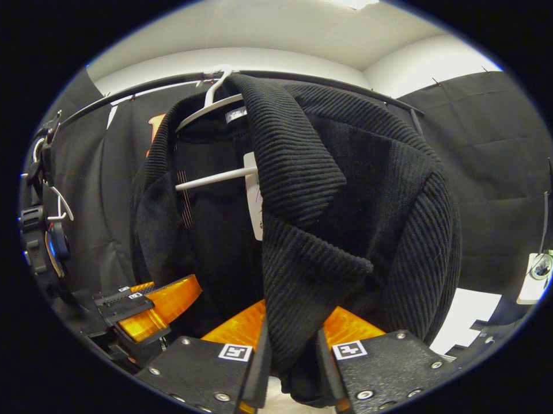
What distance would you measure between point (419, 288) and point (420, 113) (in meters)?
0.51

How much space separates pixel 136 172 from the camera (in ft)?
2.56

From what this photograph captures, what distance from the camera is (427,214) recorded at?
0.08m

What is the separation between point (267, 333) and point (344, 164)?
0.439ft

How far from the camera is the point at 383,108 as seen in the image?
0.11 meters

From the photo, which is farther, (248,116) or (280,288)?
(248,116)

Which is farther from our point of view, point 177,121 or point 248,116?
point 177,121

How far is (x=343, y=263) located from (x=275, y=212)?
4.9 centimetres

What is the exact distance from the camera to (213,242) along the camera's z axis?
0.660 feet

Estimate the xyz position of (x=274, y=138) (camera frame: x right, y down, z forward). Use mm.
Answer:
(-2, -46, 103)

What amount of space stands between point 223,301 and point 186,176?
0.604 feet

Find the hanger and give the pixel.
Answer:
(207, 108)

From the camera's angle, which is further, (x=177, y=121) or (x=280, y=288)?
(x=177, y=121)

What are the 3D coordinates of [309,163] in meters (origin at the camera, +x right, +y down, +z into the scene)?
(0.019, -0.029, 0.104)

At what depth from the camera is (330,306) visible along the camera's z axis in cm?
8.9

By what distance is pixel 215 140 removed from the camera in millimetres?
202

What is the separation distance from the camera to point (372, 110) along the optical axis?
0.11 metres

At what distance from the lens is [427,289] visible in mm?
72
